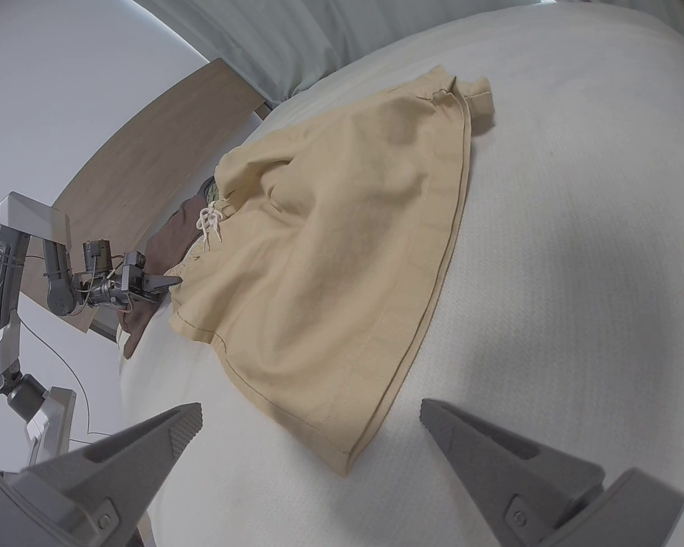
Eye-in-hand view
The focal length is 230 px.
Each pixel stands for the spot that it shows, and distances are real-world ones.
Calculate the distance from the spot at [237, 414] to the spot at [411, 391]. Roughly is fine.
0.12 metres
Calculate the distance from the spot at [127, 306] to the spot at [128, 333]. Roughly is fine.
0.21 metres
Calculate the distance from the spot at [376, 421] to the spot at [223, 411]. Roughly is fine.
0.12 metres
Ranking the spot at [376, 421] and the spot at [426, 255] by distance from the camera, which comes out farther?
the spot at [426, 255]
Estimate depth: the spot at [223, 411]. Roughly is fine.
0.14 metres
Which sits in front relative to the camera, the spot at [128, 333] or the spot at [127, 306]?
the spot at [127, 306]
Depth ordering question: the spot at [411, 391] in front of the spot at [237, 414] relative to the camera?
yes
